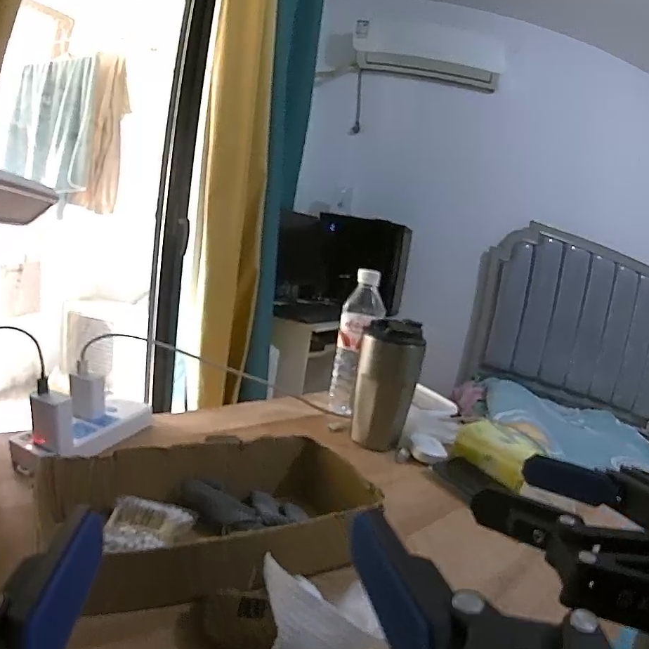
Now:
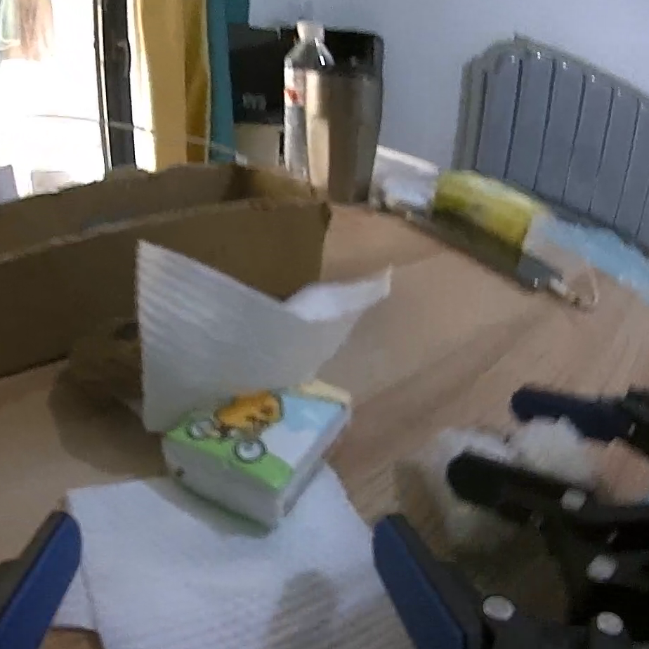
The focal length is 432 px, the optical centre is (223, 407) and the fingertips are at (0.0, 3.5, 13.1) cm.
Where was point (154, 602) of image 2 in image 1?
out of view
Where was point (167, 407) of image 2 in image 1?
out of view
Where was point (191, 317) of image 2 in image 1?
[315, 633]
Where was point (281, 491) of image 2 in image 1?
out of view
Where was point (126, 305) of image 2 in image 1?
[242, 581]
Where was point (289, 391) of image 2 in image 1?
out of view
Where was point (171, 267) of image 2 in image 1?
[303, 600]
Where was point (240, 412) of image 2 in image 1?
out of view
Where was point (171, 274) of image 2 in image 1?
[304, 602]
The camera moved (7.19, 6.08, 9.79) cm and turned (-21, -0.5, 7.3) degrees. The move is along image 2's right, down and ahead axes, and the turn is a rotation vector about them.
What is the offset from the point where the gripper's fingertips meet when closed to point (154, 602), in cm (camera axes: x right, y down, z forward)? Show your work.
Match in image 1: out of view, so can't triangulate
Depth by eye ≈ 12.6 cm
Right of the camera ≈ -2.2 cm
Down from the camera ≈ 6.2 cm
From the fingertips = (right, down, depth) - fingertips = (-2.2, 6.2, 12.6) - (0.0, 3.5, 13.1) = (-2.2, 2.7, -0.5) cm
Would the fingertips close on that exact spot? no
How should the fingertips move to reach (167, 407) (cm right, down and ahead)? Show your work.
Match in image 1: out of view, so can't triangulate
Depth by eye ≈ 15.6 cm
Right of the camera = (x - centre x) * depth / focal length = (167 - 223) * 15.6 / 432 = -2.0 cm
Down from the camera = (y - centre y) * depth / focal length = (407 - 407) * 15.6 / 432 = 0.0 cm
From the fingertips = (right, down, depth) - fingertips = (-2.0, 0.0, 15.6) - (0.0, 3.5, 13.1) = (-2.0, -3.5, 2.5) cm
Would the fingertips close on that exact spot? no
